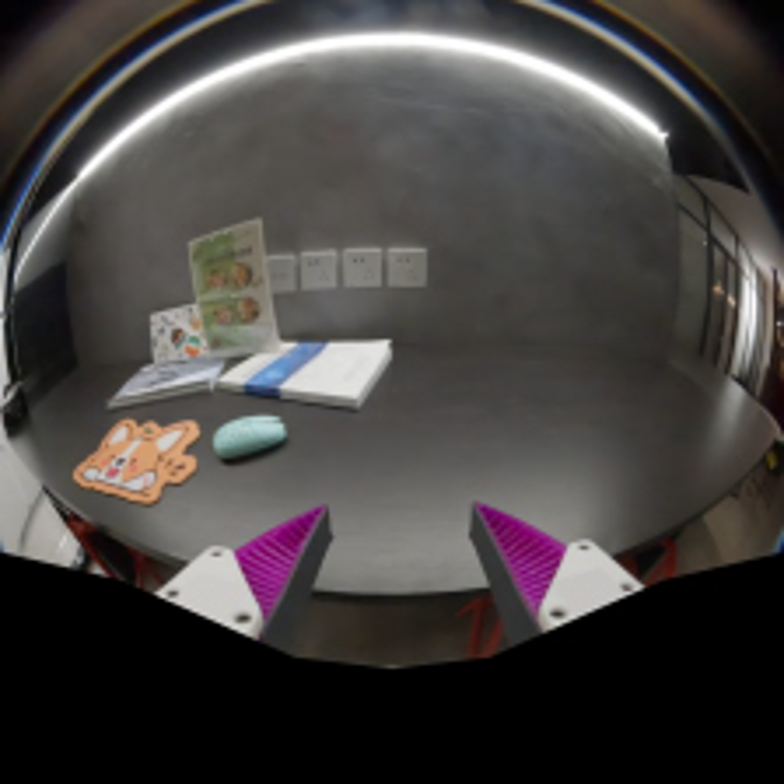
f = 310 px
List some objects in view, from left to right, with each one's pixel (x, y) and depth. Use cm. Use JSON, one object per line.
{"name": "gray notebook", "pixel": [155, 383], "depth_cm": 55.2}
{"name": "white patterned card", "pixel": [176, 334], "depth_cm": 68.3}
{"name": "mint green computer mouse", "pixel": [246, 435], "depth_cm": 36.3}
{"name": "white wall socket", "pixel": [281, 267], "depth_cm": 65.8}
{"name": "white wall socket", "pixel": [316, 267], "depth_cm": 66.2}
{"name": "white paper stack", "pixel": [344, 372], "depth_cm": 55.0}
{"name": "white wall socket", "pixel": [362, 267], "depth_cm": 66.5}
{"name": "white wall socket", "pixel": [407, 267], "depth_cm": 66.6}

